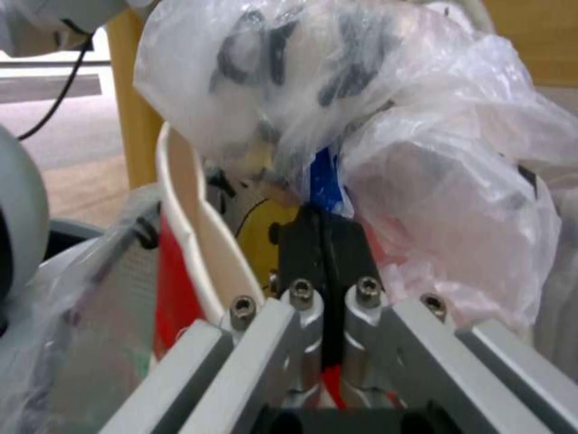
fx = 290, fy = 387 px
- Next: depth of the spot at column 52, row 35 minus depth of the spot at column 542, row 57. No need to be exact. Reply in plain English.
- 0.11 meters.
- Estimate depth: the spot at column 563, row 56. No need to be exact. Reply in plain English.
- Its depth is about 0.30 meters.
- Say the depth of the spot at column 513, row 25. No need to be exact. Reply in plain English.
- Approximately 0.32 meters.
